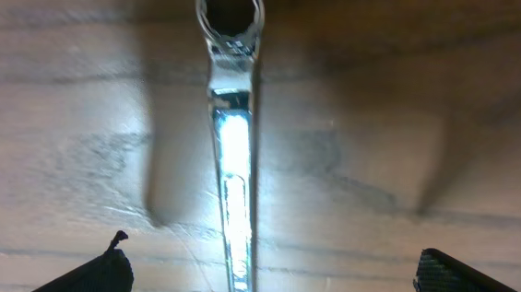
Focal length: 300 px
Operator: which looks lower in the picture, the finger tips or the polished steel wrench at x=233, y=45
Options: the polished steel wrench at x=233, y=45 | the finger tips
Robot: the finger tips
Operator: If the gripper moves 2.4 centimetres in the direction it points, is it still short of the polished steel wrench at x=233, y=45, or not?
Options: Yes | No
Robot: No
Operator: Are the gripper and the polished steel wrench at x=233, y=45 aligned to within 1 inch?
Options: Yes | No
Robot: No
